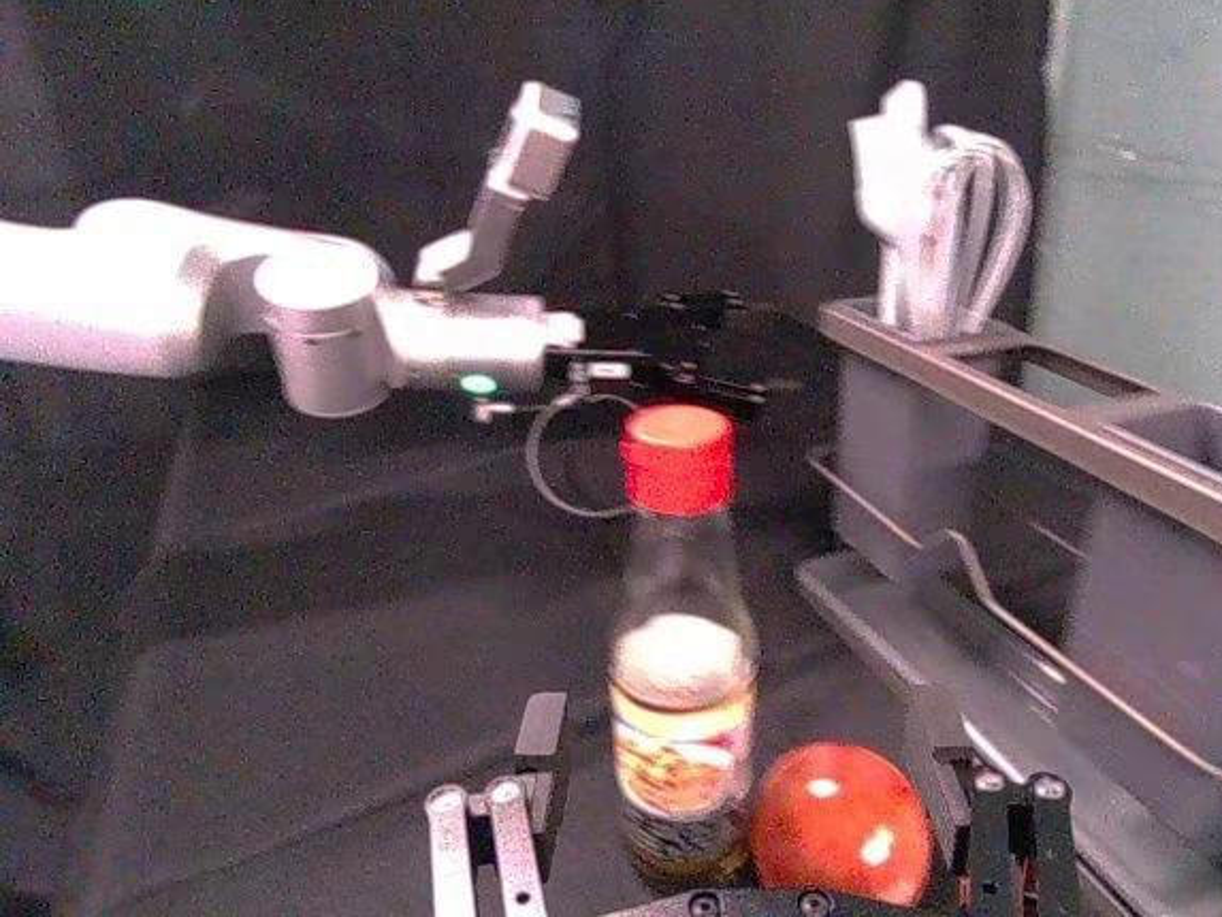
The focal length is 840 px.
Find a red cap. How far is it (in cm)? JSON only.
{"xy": [679, 446], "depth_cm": 23.1}
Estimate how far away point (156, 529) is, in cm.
51.4
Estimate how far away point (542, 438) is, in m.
0.624
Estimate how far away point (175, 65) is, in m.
0.726
